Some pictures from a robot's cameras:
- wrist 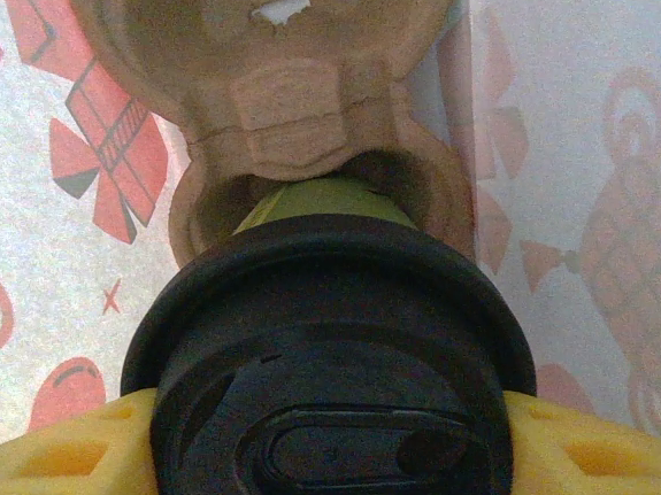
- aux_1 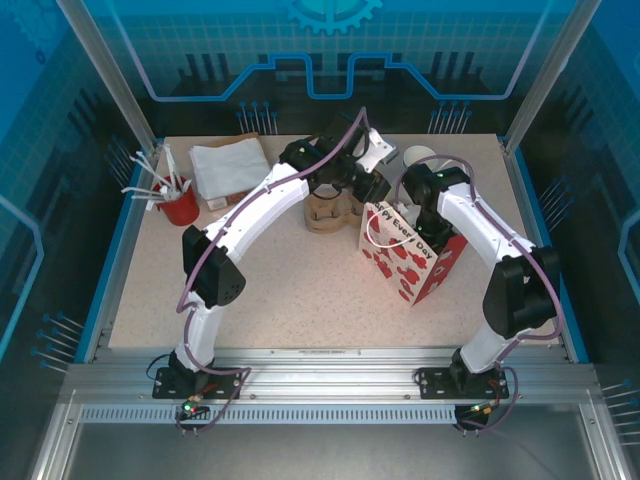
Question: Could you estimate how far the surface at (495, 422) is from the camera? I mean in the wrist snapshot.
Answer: 74 millimetres

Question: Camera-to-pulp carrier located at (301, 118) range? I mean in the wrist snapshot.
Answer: 143 millimetres

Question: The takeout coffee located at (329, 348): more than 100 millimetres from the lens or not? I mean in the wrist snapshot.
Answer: no

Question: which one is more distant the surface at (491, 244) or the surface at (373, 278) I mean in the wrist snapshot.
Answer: the surface at (491, 244)

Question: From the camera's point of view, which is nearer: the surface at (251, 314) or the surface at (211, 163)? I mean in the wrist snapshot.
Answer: the surface at (251, 314)

